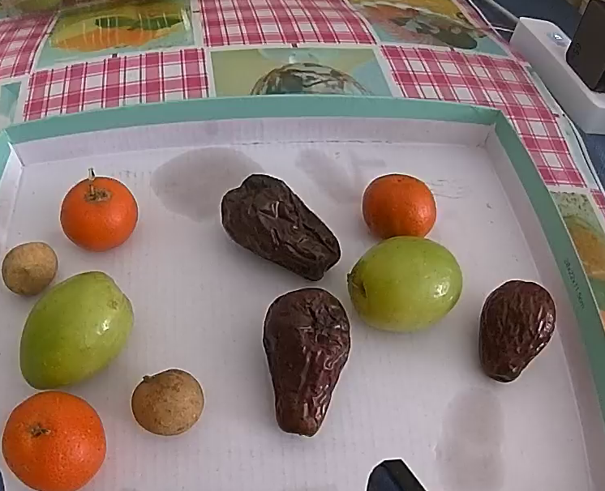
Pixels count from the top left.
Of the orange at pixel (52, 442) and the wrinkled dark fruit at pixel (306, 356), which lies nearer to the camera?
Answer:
The orange is closer.
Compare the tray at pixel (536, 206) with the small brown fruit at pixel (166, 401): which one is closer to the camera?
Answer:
The small brown fruit is the nearer one.
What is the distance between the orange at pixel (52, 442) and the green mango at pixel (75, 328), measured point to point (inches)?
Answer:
It comes to 1.7 inches.
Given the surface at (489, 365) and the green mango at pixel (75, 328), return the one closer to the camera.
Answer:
The green mango at pixel (75, 328) is in front.
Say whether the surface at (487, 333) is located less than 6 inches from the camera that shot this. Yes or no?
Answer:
no
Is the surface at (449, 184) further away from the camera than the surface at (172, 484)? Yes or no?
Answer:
yes
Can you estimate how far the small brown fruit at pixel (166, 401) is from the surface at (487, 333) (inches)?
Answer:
The distance is about 5.5 inches.
